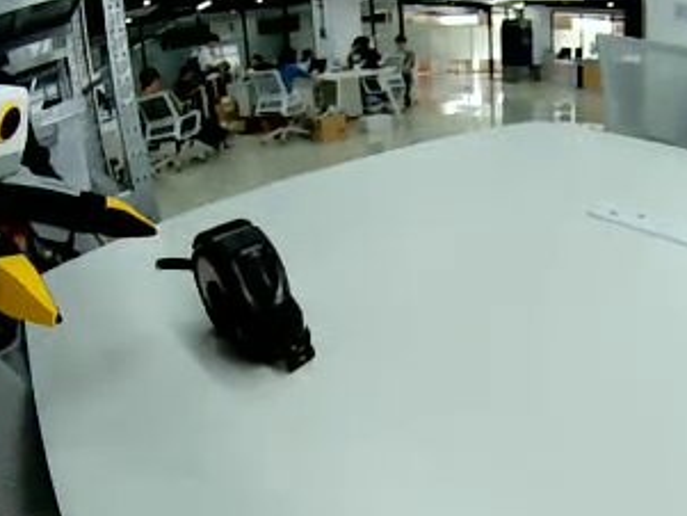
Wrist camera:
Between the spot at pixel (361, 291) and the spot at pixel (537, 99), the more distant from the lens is the spot at pixel (537, 99).
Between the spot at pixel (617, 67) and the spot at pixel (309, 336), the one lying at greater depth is the spot at pixel (617, 67).
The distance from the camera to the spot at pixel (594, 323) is 0.314 meters.
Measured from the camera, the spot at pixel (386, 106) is 4.919 meters away.
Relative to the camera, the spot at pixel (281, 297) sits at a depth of 0.311 meters.
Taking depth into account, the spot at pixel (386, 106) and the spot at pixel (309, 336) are 4.911 meters apart.
